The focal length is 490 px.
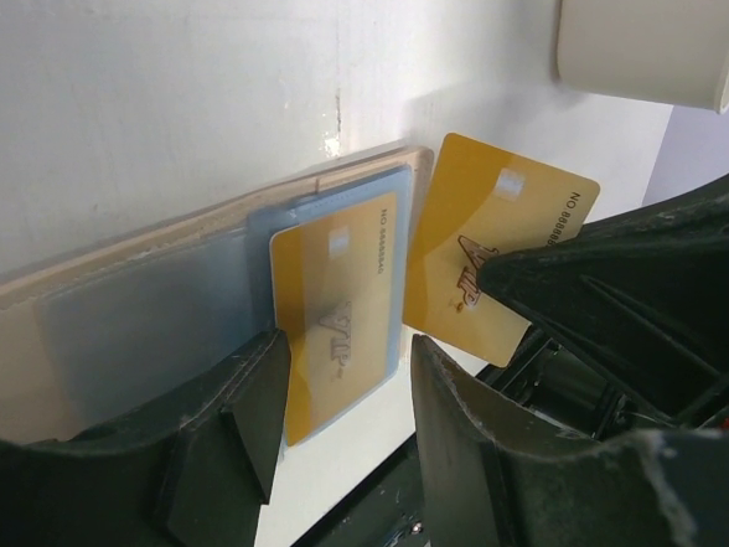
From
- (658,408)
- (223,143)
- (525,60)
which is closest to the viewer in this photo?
(223,143)

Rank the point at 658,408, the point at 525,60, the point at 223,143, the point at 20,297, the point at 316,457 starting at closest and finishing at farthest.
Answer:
the point at 20,297, the point at 223,143, the point at 658,408, the point at 316,457, the point at 525,60

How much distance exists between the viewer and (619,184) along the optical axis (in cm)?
45.2

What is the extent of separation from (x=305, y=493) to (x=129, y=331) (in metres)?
0.130

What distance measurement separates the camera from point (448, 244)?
18.6 centimetres

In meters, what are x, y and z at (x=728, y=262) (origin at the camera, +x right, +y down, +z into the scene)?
(0.107, -0.003, 0.142)

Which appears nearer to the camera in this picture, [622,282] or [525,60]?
[622,282]

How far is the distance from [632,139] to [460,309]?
0.336m

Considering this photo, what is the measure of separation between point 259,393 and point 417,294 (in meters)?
0.104

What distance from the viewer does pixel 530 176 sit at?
0.163 meters

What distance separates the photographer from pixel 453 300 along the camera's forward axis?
19.5 cm

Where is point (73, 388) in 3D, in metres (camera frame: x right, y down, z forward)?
(-0.069, 0.027, 0.113)

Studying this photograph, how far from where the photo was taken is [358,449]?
9.35 inches

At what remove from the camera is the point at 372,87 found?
0.160 metres

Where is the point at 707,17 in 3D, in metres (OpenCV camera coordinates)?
(0.137, -0.102, 0.196)

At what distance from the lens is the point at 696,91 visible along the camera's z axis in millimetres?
215

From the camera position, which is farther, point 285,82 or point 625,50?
point 625,50

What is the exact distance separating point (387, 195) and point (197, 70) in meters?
0.079

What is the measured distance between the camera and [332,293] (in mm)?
166

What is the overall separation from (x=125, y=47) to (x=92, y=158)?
0.024 meters

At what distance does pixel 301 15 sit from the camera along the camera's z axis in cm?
13.0

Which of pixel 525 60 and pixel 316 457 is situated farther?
pixel 525 60

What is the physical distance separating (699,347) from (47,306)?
0.182m
